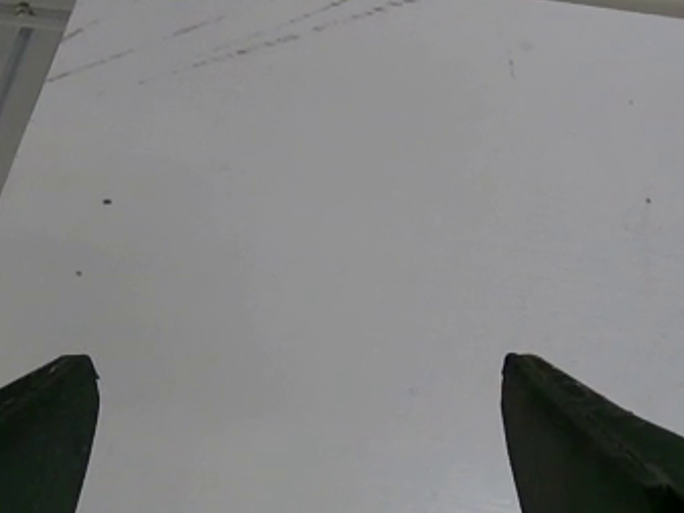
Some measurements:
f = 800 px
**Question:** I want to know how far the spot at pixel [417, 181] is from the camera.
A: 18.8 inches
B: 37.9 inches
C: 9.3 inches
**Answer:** A

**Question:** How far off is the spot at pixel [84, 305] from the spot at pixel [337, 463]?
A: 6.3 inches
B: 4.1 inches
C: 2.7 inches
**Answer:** A

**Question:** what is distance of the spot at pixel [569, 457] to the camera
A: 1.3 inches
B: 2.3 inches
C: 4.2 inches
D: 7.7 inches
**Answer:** C

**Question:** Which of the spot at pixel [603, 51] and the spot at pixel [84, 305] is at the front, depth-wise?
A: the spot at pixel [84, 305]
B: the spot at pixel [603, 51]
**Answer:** A

